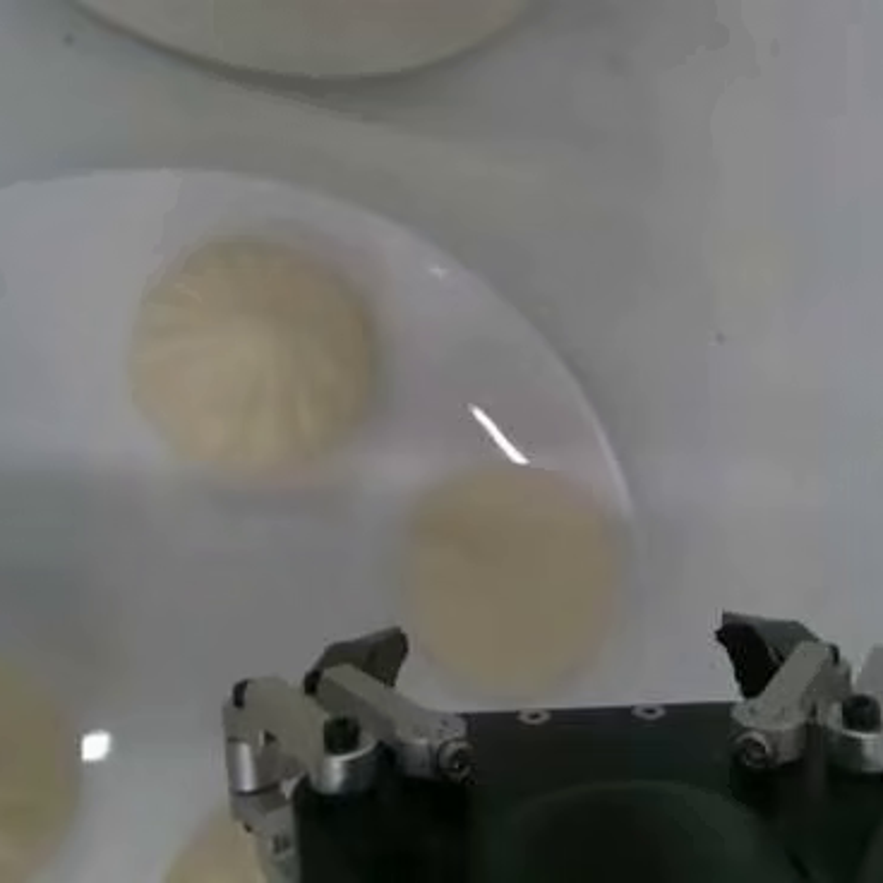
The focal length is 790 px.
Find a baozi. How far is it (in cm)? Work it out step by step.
Position in the image: (255, 358)
Edges: (138, 319), (372, 397)
Size in the image = sqrt((372 - 138)^2 + (397 - 319)^2) = 247 px
True size ≈ 8.4 cm
Depth = focal length * true size / size in the image = 790 * 8.4 / 247 = 26.9 cm
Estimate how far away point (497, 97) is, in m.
0.359
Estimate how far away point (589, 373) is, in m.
0.355
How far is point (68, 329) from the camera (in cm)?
25.8
